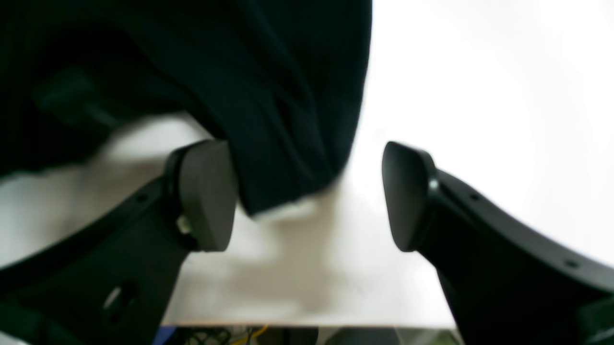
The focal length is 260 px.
The depth of the surface at <402, 275> is 16.2 centimetres.
In camera coordinates, the surface at <390, 276> has a depth of 16.1 centimetres.
Between the surface at <297, 319> and the surface at <328, 108>, the object deeper in the scene is the surface at <297, 319>.
